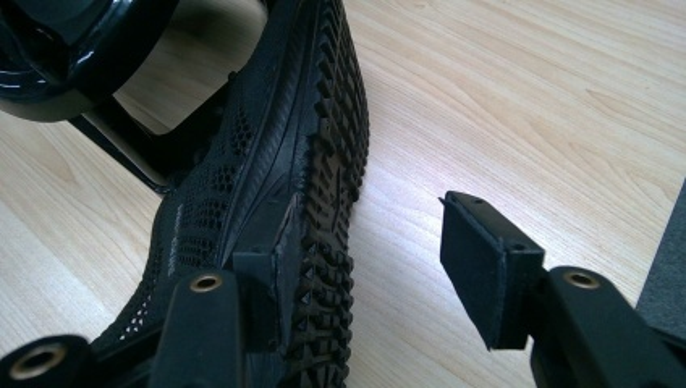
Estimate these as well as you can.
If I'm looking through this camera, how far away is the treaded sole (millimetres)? 160mm.
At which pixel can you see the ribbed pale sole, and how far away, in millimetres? Not visible.
